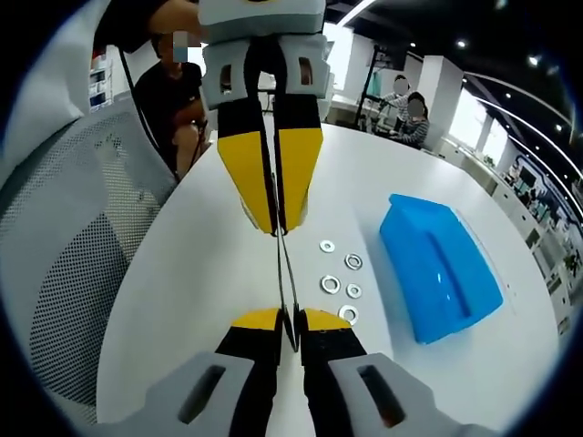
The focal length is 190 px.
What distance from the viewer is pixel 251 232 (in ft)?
0.653

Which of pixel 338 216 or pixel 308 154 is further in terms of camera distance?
pixel 338 216

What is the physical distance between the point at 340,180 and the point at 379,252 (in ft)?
0.501

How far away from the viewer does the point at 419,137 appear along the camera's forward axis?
1.596 metres

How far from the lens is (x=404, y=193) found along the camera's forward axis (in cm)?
32.5

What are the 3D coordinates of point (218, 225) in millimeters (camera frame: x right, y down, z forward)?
(-81, 3, 199)

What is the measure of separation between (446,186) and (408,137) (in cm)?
166.6

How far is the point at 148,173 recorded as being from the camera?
8.07 inches

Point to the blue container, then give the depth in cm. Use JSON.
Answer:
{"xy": [442, 268], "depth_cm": 19.1}

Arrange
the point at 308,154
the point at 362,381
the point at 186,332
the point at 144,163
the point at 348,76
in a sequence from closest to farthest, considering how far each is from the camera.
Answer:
1. the point at 362,381
2. the point at 308,154
3. the point at 186,332
4. the point at 144,163
5. the point at 348,76

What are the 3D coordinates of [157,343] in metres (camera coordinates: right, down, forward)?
(-0.103, 0.092, 0.097)

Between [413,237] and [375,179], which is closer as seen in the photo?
[413,237]

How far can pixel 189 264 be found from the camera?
15.7cm

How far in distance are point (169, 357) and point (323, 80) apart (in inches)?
8.06

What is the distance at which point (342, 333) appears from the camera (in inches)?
2.90

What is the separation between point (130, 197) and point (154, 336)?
17.7cm

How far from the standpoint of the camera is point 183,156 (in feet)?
2.293

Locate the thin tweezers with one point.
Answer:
[282, 282]

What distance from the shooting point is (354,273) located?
17.8 centimetres
